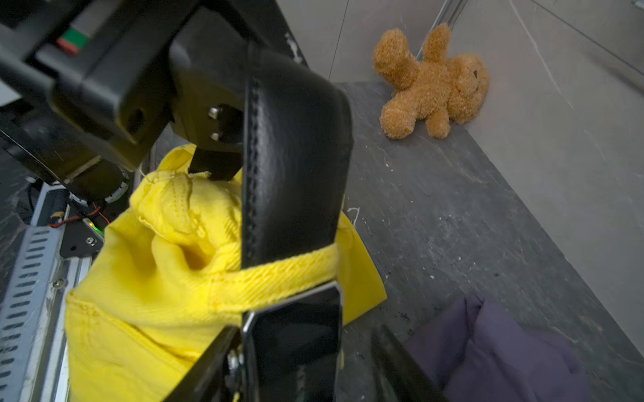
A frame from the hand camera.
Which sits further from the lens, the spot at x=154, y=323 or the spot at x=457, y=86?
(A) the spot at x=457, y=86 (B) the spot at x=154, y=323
(A) the spot at x=457, y=86
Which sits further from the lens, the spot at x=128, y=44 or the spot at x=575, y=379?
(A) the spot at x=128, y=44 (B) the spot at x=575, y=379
(B) the spot at x=575, y=379
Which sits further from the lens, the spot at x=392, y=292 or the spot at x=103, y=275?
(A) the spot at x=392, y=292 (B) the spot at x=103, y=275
(A) the spot at x=392, y=292
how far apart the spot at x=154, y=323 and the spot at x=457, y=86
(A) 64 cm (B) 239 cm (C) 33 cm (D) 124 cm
(A) 64 cm
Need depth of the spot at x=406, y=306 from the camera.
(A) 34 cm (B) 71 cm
(A) 34 cm
